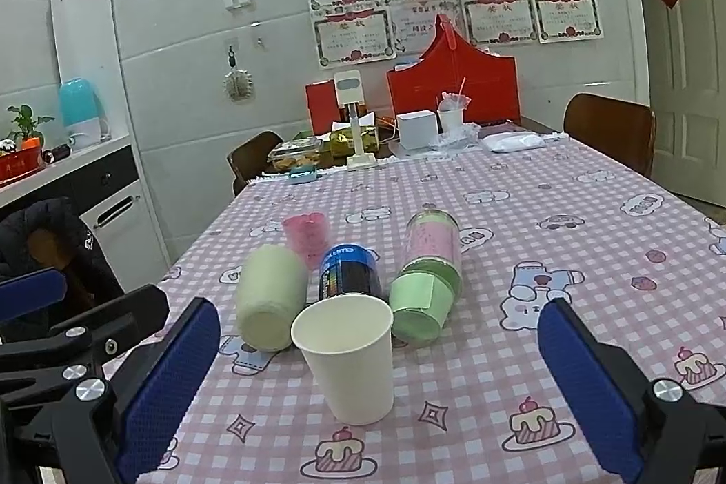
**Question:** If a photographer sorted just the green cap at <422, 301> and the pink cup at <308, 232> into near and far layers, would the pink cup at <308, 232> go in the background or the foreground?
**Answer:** The background.

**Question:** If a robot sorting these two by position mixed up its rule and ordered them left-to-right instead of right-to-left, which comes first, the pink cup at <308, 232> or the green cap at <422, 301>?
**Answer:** The pink cup.

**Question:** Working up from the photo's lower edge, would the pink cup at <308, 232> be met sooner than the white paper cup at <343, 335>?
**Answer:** No.

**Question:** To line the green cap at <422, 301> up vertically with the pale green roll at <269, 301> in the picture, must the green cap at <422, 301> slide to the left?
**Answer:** Yes.

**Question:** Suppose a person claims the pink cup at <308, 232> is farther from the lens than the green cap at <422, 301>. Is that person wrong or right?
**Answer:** Right.

